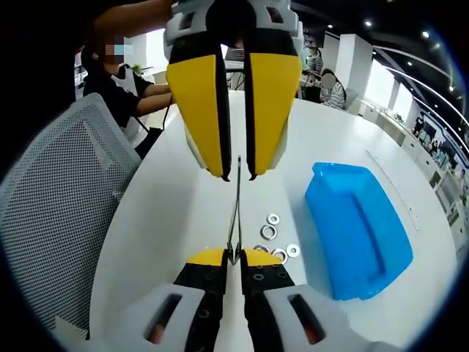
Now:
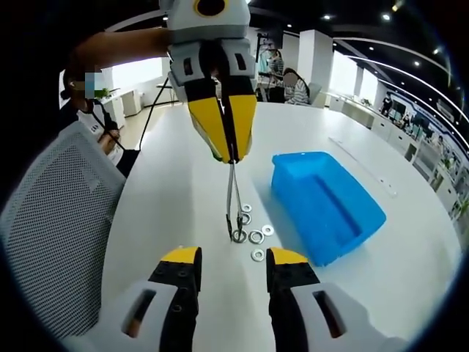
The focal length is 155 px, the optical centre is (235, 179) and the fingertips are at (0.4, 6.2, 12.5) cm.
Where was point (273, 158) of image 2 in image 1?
[314, 165]
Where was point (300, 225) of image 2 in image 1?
[329, 251]
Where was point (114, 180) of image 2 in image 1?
[128, 161]
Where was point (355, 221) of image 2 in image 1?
[382, 254]
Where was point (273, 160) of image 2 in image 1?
[313, 168]
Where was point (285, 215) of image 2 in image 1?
[315, 236]
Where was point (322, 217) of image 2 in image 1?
[352, 244]
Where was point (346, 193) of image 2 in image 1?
[381, 219]
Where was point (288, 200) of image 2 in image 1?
[320, 218]
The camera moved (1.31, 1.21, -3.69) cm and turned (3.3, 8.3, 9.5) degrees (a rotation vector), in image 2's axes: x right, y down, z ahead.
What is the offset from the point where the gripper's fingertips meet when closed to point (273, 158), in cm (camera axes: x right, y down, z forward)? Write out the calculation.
Match in image 1: (314, 165)
Lens distortion: too large to triangulate
Depth by eye ≈ 22.4 cm
Right of the camera ≈ 5.7 cm
Down from the camera ≈ -3.2 cm
Offset = (right, down, depth) − fingertips = (5.7, -3.2, 22.4) − (0.4, 6.2, 12.5) = (5.3, -9.4, 9.9) cm
Between the fingers? no
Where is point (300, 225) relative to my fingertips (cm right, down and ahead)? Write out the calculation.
Match in image 1: (329, 251)
Lens distortion: too large to triangulate
Depth by eye ≈ 17.7 cm
Right of the camera ≈ 8.3 cm
Down from the camera ≈ 5.8 cm
Offset = (right, down, depth) − fingertips = (8.3, 5.8, 17.7) − (0.4, 6.2, 12.5) = (7.9, -0.4, 5.2) cm
Between the fingers? no
